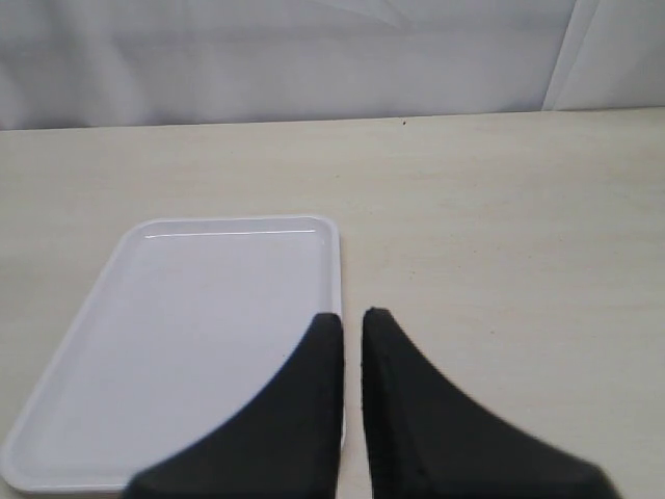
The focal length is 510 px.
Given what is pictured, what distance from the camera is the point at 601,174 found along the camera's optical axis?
55.9cm

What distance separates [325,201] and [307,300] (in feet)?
0.479

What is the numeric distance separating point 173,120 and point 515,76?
1.508 ft

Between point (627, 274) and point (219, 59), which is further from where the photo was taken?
point (219, 59)

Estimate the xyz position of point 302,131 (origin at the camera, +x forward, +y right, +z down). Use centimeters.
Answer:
(66.5, -3.7, -12.7)

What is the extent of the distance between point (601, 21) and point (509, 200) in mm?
284

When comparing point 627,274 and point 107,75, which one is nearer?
point 627,274

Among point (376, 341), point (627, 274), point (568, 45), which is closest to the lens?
point (376, 341)

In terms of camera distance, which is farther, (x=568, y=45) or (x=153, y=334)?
(x=568, y=45)

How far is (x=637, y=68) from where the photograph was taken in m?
0.660

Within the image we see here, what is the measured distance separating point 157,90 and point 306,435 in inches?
26.94

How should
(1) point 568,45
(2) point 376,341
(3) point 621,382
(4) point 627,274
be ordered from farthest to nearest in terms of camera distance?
(1) point 568,45 → (4) point 627,274 → (3) point 621,382 → (2) point 376,341

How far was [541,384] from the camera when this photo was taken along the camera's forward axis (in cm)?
33.5

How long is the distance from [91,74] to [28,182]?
17.7cm

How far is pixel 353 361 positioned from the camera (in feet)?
1.170

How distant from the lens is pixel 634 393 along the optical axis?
0.328 meters

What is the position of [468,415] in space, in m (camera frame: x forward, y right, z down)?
(0.071, 0.019, 0.026)

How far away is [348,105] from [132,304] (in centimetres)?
40.5

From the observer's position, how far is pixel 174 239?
1.559 ft

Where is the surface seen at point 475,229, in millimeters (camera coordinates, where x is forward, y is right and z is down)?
(477, 134, 0)

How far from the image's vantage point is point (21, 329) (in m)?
0.385

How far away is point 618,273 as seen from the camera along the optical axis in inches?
16.64

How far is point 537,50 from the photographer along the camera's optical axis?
64.6 centimetres
